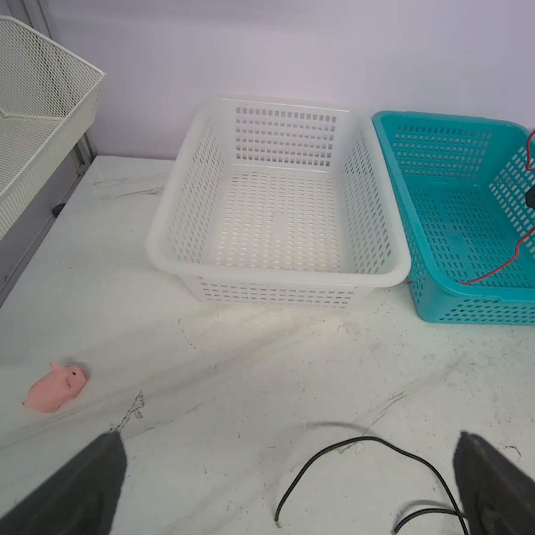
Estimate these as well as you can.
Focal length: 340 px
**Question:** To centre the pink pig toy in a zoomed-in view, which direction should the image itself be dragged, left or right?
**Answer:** right

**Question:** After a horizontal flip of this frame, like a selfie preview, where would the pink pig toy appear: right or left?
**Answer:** right

